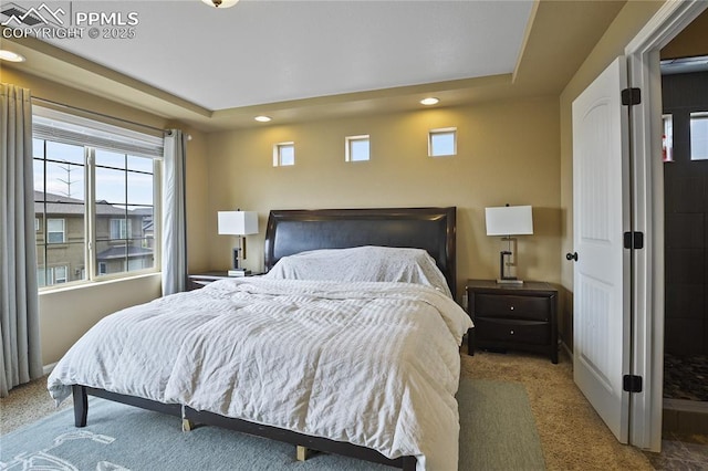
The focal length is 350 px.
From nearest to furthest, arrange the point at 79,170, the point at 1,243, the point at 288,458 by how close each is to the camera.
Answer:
the point at 288,458 < the point at 1,243 < the point at 79,170

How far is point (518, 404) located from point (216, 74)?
3494mm

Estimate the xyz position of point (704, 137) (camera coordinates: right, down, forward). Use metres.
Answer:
(2.91, -0.81, 2.94)

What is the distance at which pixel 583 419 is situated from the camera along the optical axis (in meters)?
2.17

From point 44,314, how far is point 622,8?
4701mm

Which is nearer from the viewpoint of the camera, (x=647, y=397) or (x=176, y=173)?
(x=647, y=397)

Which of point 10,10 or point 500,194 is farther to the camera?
point 500,194

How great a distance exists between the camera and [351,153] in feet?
13.5

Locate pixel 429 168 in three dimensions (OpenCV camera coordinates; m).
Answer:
(0.81, -0.71, 3.77)

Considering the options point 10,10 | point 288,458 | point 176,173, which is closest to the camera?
point 288,458

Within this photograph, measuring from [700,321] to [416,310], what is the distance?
2.65m

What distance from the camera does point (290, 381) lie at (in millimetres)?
1604

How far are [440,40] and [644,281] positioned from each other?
1.99 meters

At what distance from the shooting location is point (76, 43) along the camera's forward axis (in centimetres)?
254

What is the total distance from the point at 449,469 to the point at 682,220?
3.05m

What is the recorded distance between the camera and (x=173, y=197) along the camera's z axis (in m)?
3.99

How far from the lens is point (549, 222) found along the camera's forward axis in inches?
136

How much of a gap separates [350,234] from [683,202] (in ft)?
9.65

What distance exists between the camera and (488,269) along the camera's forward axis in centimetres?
362

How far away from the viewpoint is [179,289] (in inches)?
160

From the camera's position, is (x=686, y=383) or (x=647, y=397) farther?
(x=686, y=383)

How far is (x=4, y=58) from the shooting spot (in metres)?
2.57

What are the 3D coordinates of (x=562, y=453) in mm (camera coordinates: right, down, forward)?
(1089, 1141, 1850)
